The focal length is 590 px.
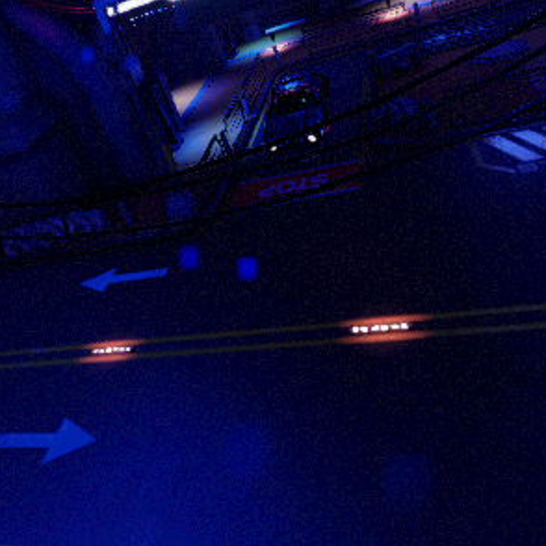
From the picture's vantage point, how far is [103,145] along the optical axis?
846 inches

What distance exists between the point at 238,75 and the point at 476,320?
22.1 metres

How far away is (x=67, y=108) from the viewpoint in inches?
815

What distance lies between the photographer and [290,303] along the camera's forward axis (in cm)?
1425

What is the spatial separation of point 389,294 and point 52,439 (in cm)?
767

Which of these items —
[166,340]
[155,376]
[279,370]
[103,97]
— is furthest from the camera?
[103,97]

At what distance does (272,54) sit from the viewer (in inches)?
1259

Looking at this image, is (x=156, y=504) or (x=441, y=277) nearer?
(x=156, y=504)

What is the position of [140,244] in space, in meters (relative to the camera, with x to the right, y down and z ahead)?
(-4.24, -0.93, 18.64)

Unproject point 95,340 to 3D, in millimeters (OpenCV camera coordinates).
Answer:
(-4525, 1669, 15119)

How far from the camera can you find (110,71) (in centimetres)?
2021

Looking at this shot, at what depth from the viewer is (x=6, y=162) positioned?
62.7ft

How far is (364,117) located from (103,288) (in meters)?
11.1

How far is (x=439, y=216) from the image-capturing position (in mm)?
15419

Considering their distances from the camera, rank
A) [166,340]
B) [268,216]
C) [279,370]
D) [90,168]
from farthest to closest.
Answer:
[90,168] > [268,216] > [166,340] > [279,370]

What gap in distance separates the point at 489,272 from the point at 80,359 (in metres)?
9.34

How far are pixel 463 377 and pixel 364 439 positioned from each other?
79.1 inches

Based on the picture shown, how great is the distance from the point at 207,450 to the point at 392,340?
4.06m

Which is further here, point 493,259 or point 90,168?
point 90,168

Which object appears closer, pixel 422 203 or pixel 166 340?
pixel 166 340

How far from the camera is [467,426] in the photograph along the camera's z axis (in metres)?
10.7

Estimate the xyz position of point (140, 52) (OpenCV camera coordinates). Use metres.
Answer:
(-7.39, -12.36, 31.24)

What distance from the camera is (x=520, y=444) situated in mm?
10232
